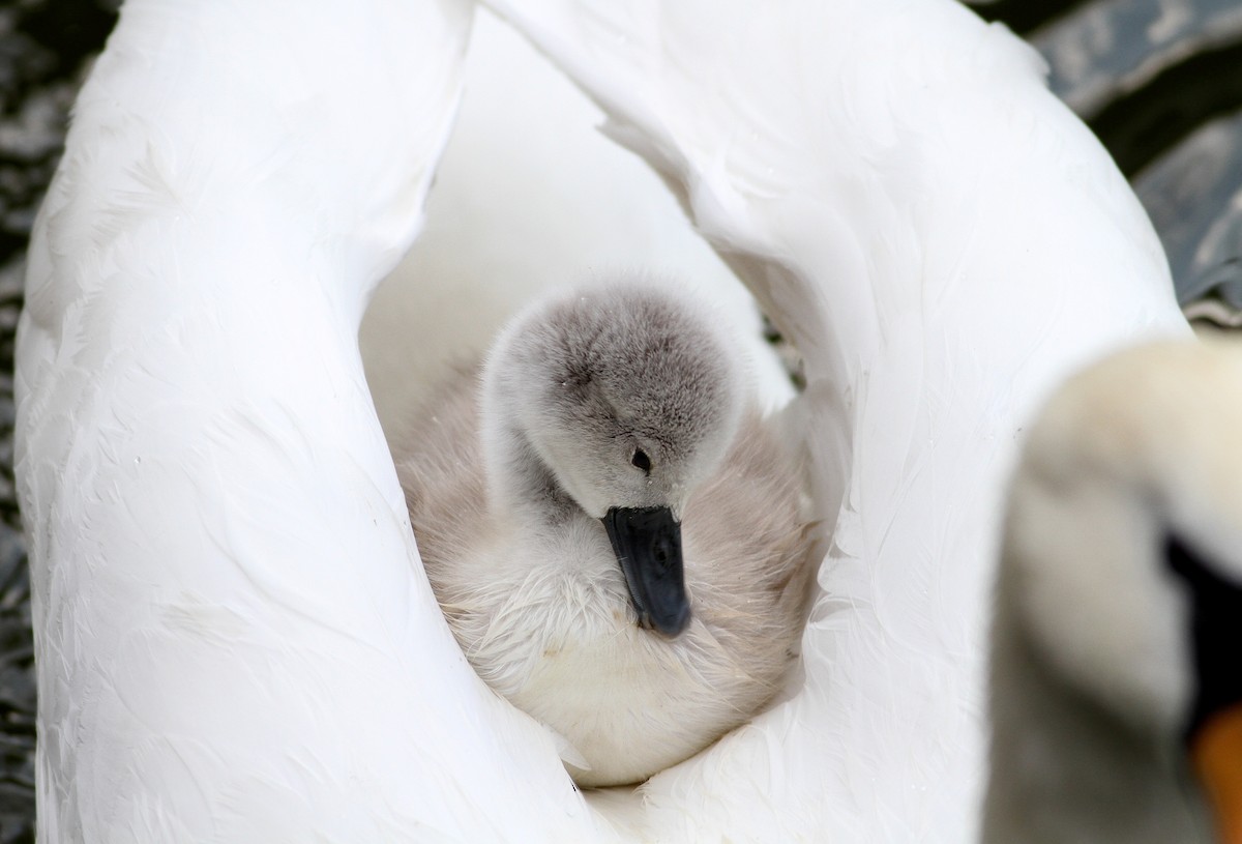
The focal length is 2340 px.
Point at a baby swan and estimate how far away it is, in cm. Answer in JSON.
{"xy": [613, 528], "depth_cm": 42.4}
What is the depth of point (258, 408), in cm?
39.8
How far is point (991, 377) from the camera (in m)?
0.417
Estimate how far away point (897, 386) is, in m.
0.424
